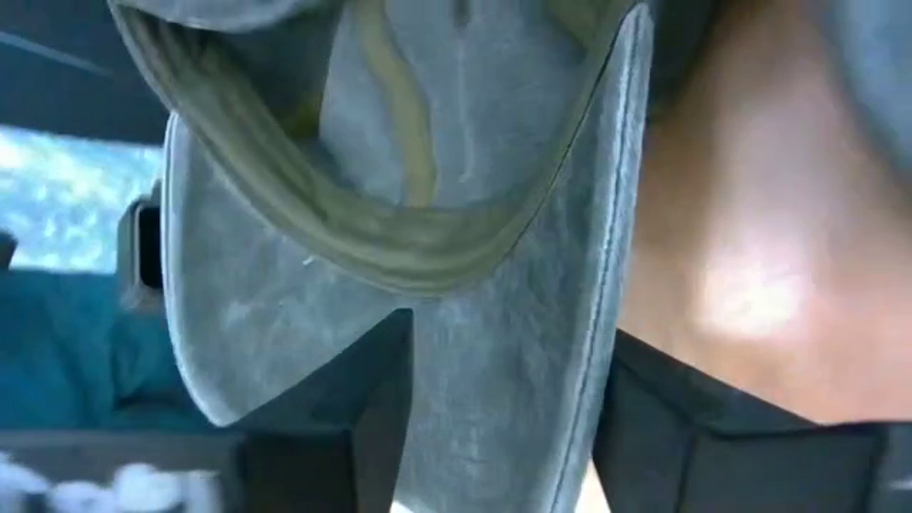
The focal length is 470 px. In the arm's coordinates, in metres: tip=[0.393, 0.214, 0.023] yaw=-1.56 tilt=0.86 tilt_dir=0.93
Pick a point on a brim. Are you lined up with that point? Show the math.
Brim: at (475, 291)
Where the gripper would land if lowered straight down: (498, 335)
Offset right in the picture ≈ 0.006 m (as if seen from straight overhead; perspective puts the point's pixel left of the landing spot)
Offset up in the picture ≈ 0.010 m
Picture right, in the arm's axes = (cos(yaw), sin(yaw)) = (cos(-1.56), sin(-1.56)) = (0.011, -1.000)
Picture up, in the arm's axes = (-sin(yaw), cos(yaw)) = (1.000, 0.011)
Move = offset right × picture right + offset up × picture up = 0.006 × (0.011, -1.000) + 0.010 × (1.000, 0.011) = (0.010, -0.006) m
Target = tip + move = (0.393, 0.214) + (0.010, -0.006) = (0.403, 0.208) m
Distance to move = √(0.010² + (-0.006)²) = 0.012 m
Lined up (within 0.02 m)? 0.012 < 0.02, so yes
